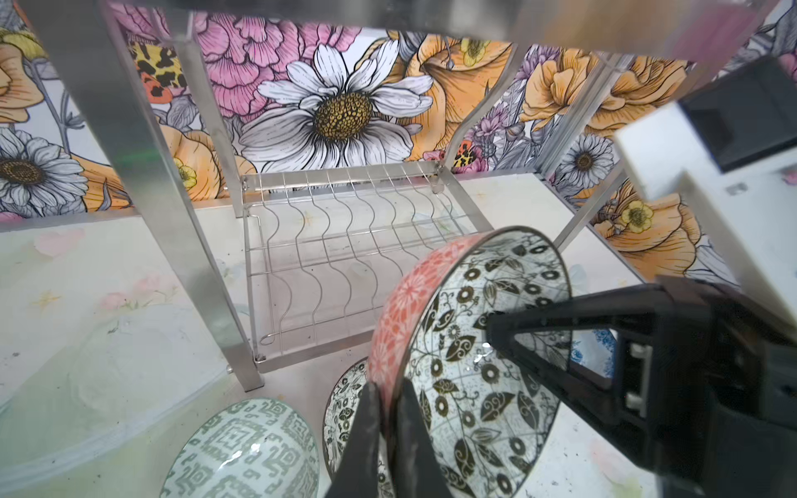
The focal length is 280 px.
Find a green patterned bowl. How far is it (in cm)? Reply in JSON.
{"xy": [246, 452], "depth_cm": 27.1}
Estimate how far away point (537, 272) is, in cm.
14.2
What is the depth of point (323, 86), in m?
0.440
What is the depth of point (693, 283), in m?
0.124
